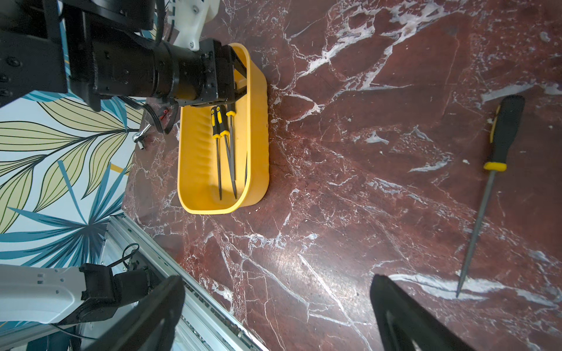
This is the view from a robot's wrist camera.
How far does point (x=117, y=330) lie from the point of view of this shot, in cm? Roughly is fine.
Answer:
6 cm
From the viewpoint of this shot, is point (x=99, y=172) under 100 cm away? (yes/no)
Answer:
yes
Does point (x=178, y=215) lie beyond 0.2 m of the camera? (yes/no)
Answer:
yes
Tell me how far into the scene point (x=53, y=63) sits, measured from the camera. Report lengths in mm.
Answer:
148 mm
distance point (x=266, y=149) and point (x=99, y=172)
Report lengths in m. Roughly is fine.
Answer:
0.60 m
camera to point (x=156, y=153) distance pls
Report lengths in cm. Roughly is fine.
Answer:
53 cm
